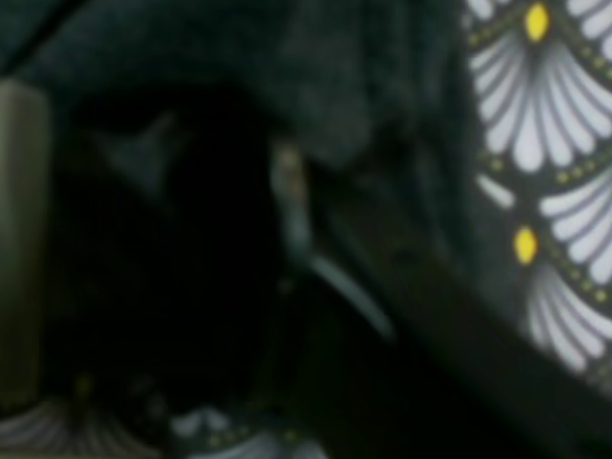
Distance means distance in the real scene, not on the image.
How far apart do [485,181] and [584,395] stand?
78mm

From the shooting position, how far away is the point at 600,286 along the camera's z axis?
15.0 centimetres

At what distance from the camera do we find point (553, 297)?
0.487 feet

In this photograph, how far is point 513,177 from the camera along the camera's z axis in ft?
0.476

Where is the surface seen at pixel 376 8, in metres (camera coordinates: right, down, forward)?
(0.009, -0.032, 0.110)

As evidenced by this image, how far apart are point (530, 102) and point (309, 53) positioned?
0.052 meters

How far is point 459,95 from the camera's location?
0.119 meters

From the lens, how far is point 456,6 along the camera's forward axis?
0.114m

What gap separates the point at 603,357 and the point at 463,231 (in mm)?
45

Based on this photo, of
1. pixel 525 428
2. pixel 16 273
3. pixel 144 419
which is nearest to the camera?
pixel 525 428

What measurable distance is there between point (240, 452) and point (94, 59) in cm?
7.6

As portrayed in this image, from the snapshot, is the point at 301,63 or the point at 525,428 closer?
the point at 525,428

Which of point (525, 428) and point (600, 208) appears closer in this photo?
point (525, 428)

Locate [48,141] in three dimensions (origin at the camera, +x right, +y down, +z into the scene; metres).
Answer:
(-0.035, -0.012, 0.096)

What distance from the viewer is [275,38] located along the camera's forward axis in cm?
10.4

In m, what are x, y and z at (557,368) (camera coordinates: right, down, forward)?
(0.021, 0.012, 0.073)

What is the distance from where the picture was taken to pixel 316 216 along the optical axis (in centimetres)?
9.0

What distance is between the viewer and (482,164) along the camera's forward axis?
14.4 centimetres

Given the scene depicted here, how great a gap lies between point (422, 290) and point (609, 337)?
84 millimetres

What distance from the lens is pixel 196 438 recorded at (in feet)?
0.436

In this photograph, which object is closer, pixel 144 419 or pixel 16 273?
pixel 16 273

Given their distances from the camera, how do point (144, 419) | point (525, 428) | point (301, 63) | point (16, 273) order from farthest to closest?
point (144, 419), point (301, 63), point (16, 273), point (525, 428)
